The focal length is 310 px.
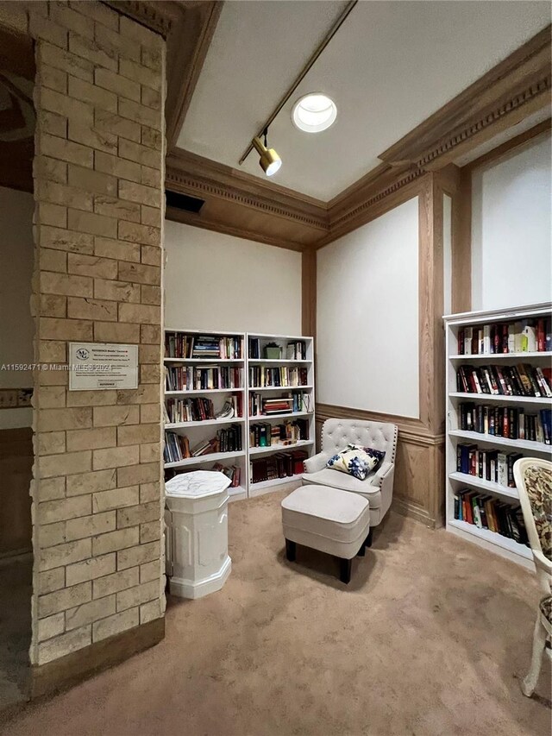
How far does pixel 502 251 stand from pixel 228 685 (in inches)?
130

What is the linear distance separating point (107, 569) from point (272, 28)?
9.33 ft

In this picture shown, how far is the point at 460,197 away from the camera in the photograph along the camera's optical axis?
2.77 m

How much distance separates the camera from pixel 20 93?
174 centimetres

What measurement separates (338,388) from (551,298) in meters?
1.98

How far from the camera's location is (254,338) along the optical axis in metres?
3.46

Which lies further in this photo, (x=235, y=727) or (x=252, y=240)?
(x=252, y=240)

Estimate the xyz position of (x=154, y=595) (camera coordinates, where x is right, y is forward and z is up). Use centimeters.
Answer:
(-59, 151, -112)

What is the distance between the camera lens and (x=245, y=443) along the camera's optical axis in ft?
10.6

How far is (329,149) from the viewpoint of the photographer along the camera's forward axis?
2588 mm

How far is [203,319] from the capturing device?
331 centimetres

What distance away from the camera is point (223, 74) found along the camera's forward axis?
190 cm

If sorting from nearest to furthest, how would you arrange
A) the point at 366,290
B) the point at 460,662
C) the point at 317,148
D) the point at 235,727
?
the point at 235,727 < the point at 460,662 < the point at 317,148 < the point at 366,290

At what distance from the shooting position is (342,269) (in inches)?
139

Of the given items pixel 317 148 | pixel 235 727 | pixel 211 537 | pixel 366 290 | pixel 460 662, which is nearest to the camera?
pixel 235 727

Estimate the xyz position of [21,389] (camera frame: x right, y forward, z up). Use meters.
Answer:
(-1.92, 2.33, -0.16)

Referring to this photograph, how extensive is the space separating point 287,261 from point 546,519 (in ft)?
11.0

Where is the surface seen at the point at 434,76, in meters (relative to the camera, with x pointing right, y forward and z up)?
(0.99, 1.93, 1.82)

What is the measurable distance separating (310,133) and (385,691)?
3.37 m

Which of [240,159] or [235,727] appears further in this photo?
[240,159]

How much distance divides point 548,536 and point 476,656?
0.68 metres

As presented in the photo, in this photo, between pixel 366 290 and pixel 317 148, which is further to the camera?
pixel 366 290

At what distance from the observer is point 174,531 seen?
5.98 ft
